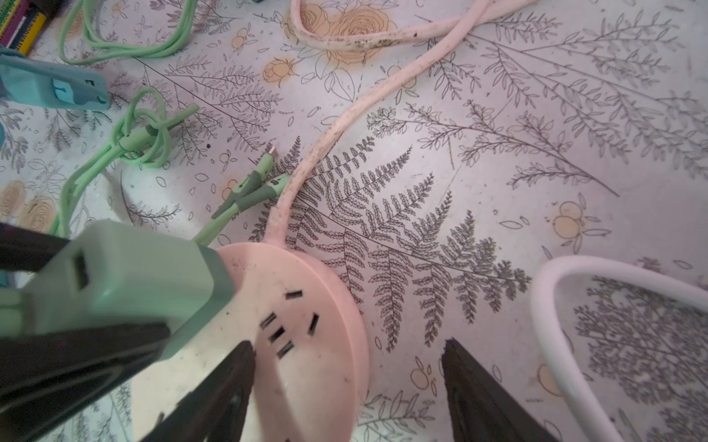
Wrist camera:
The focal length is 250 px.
1. What's the as-the-crow-flies distance from the spot at pixel (451, 27) to the spot at pixel (567, 186)? Answer in cm. A rough figure will do. Tell me briefly.
Around 10 centimeters.
2. Are the camera and the spot at pixel (451, 27) separated by more than 25 centimeters?
No.
3. Verify: the spot at pixel (278, 428) has smaller depth from the camera than the spot at pixel (567, 186).
Yes.
4. how far apart the spot at pixel (66, 94) and the spot at pixel (636, 307)
Answer in cm. A rough figure will do. Tell me briefly.
Straight line: 32 centimeters.
